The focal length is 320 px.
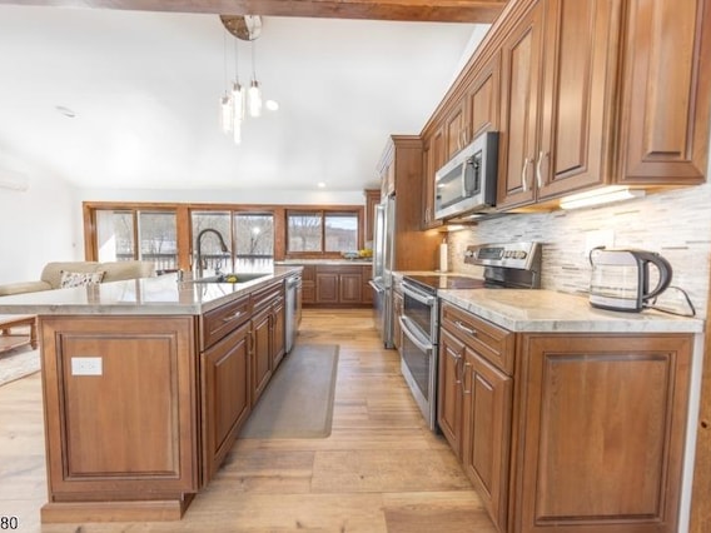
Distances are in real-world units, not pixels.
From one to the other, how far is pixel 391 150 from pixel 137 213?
5.38 meters

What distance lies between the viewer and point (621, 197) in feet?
4.35

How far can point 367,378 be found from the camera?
2.74 meters

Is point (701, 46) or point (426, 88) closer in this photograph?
point (701, 46)

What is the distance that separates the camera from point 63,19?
2712 mm

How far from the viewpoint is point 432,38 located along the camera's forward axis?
9.29ft

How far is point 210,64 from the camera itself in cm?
328

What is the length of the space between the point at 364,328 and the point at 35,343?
372cm

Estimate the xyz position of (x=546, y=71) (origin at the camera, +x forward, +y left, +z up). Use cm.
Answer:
(138, -82, 83)

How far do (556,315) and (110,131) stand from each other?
564cm

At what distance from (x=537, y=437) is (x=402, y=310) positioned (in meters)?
1.70

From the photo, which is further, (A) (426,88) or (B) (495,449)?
(A) (426,88)

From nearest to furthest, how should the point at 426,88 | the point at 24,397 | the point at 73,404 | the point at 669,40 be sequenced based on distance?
the point at 669,40 < the point at 73,404 < the point at 24,397 < the point at 426,88

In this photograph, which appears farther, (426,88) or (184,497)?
(426,88)

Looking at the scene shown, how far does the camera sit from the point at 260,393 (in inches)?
89.5

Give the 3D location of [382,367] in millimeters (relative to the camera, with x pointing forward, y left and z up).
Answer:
(2992, -251, -942)

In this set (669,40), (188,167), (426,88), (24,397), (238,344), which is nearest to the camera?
(669,40)

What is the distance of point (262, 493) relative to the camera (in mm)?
1472

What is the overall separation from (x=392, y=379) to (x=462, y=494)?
1.25m

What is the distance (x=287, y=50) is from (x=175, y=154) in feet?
9.51

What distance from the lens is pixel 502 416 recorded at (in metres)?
1.16

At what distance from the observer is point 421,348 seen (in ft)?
6.62

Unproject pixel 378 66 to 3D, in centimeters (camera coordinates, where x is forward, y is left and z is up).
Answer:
(321, -23, 200)
